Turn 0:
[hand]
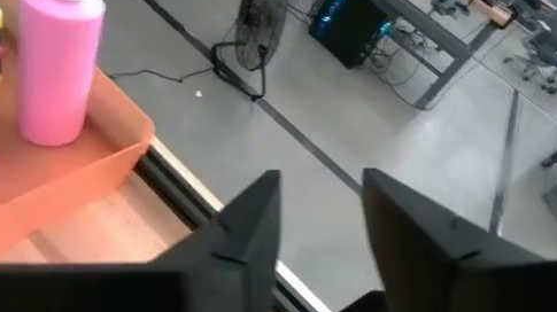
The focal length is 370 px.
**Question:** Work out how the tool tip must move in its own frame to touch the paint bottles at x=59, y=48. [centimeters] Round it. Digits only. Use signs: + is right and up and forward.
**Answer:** (-17, +1, +16)

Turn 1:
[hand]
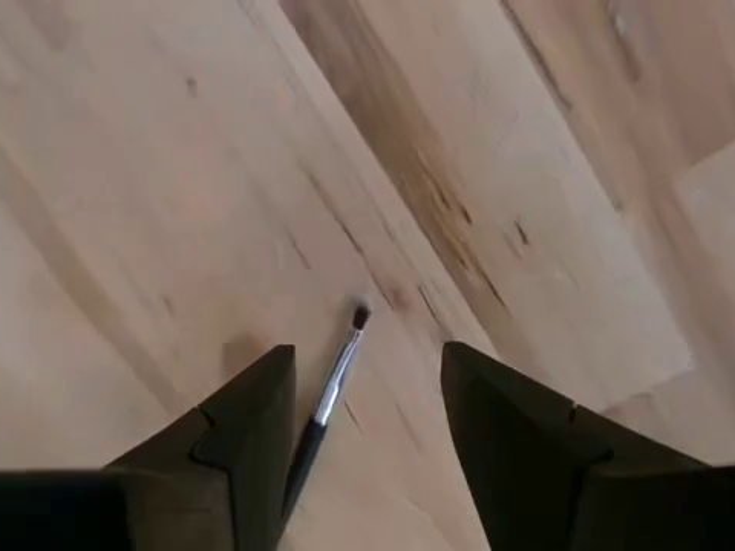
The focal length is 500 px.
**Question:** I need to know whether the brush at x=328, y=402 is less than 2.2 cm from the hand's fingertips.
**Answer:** no

